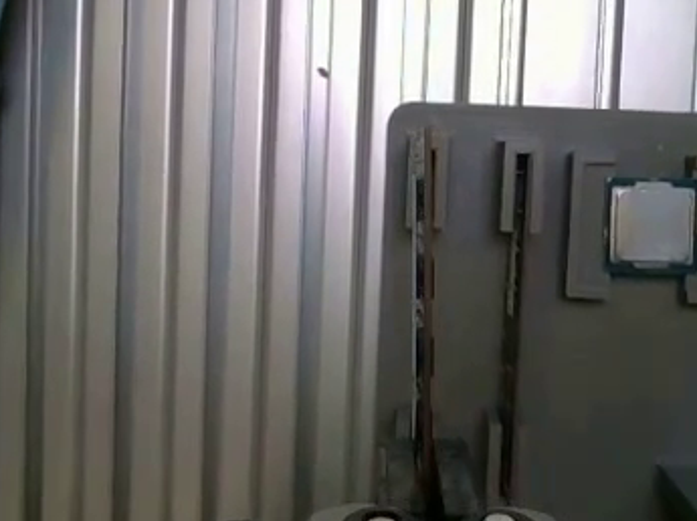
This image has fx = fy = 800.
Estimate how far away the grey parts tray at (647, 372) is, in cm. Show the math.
True size ~ 16.5 cm
Edges: (631, 517), (647, 113)
Size in the image = sqrt((647 - 631)**2 + (517 - 113)**2) = 404 px
Distance = focal length * true size / size in the image = 800 * 16.5 / 404 = 32.7 cm
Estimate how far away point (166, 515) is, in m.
0.343
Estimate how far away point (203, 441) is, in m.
0.341
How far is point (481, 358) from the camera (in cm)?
32.6
